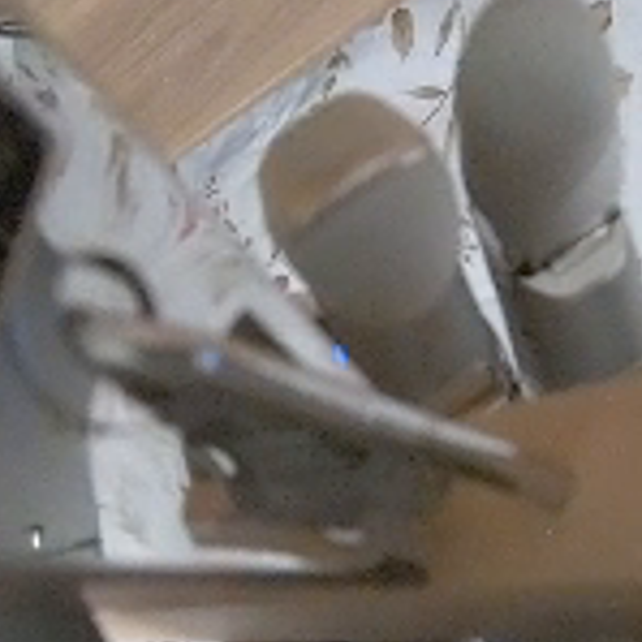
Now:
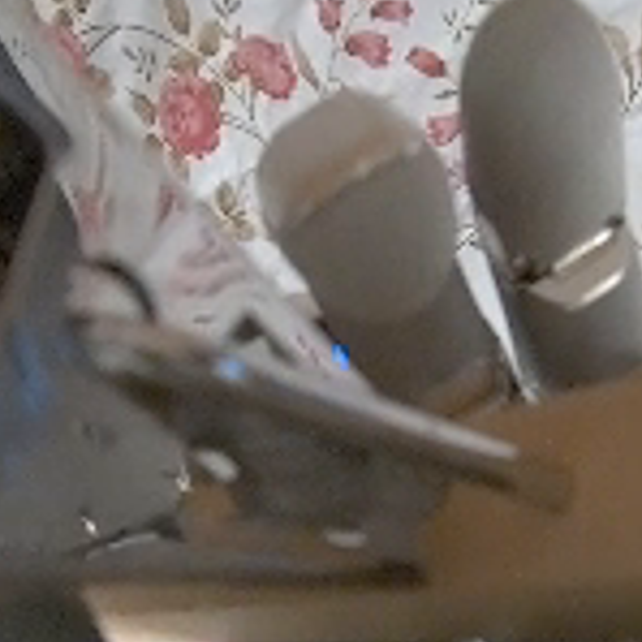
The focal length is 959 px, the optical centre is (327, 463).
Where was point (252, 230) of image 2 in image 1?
hidden
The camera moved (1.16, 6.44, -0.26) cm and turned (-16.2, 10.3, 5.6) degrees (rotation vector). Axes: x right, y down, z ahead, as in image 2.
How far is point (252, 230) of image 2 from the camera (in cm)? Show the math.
Same point in image 1: hidden, so can't triangulate
Depth ≈ 63.6 cm
